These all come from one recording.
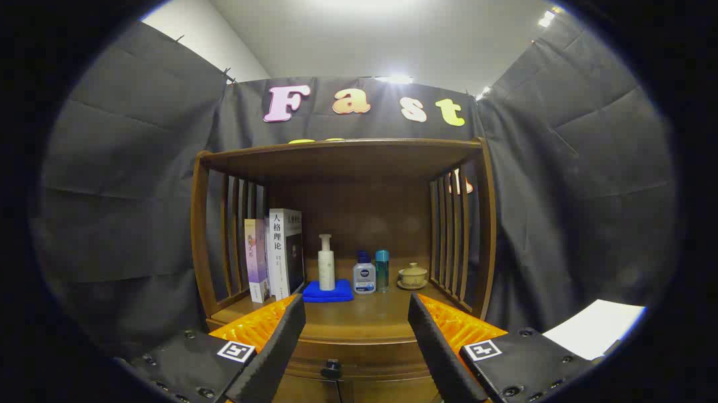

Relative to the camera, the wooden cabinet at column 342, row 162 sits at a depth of 17.9 inches.
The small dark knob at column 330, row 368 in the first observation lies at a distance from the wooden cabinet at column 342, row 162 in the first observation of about 18.6 inches.
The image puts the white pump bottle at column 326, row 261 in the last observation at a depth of 21.7 inches.
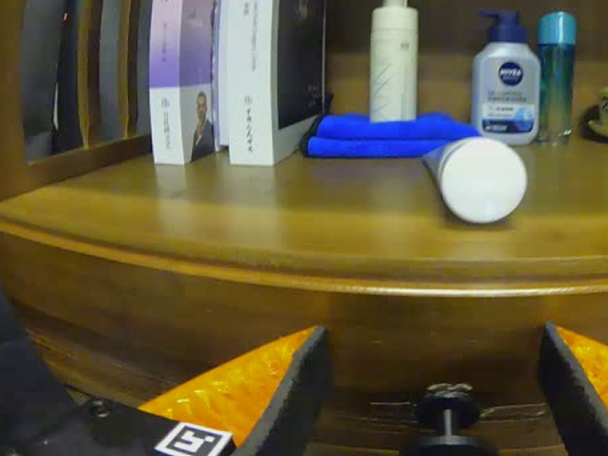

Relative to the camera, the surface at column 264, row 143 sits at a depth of 11.9 inches.
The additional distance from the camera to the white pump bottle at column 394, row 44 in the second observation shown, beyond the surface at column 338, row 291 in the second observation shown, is 7.2 inches.
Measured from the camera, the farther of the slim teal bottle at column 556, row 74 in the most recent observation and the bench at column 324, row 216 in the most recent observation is the slim teal bottle.
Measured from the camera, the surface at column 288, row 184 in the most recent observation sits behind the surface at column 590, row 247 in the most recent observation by 4.6 inches.
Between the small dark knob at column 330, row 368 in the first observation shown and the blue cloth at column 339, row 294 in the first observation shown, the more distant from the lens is the blue cloth.
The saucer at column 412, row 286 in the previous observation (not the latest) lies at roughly 21.4 inches from the camera.
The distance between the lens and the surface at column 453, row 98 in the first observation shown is 52.8 inches.
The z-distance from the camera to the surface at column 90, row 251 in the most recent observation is 7.4 inches.
